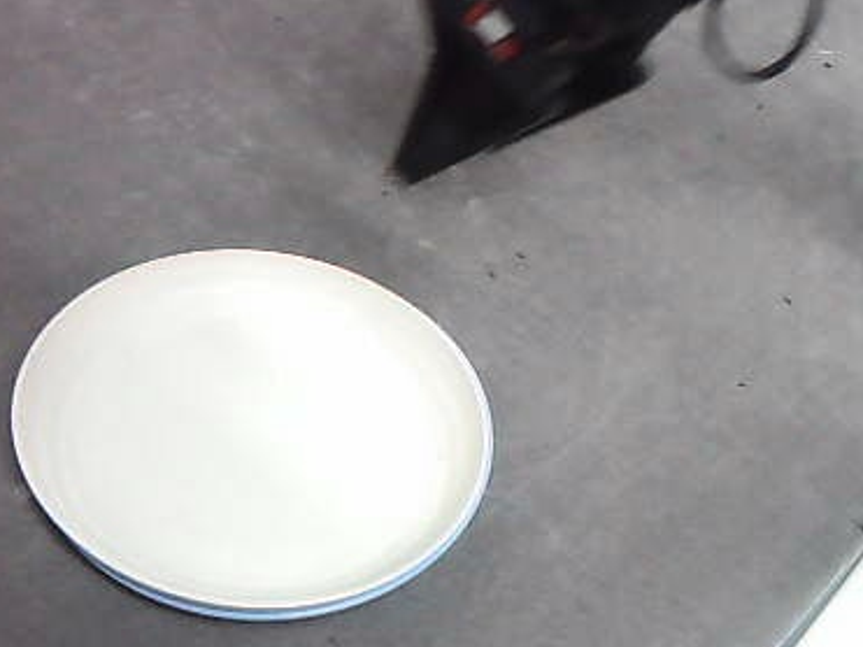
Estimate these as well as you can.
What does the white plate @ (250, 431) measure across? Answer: 211 mm
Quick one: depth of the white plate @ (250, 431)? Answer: 501 mm
